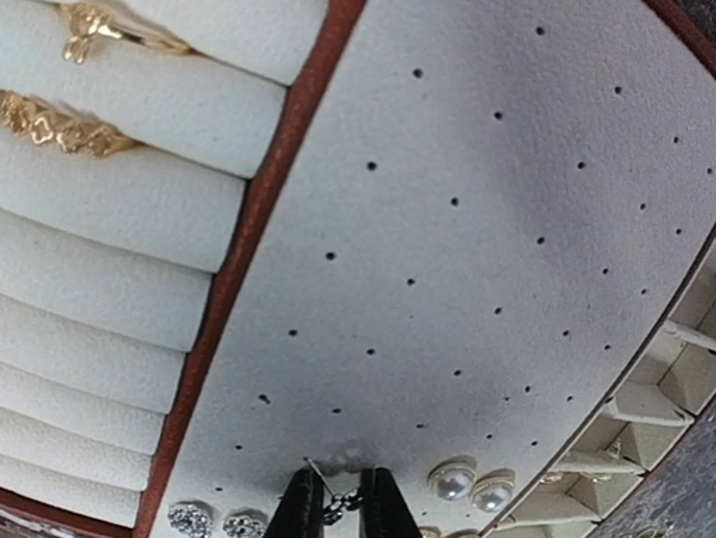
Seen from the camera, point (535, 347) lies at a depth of 8.9 centimetres.
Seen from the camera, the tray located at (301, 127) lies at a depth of 6.1 centimetres.
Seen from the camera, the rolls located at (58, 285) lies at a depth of 6.3 centimetres.
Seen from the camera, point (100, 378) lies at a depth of 7.2 centimetres.
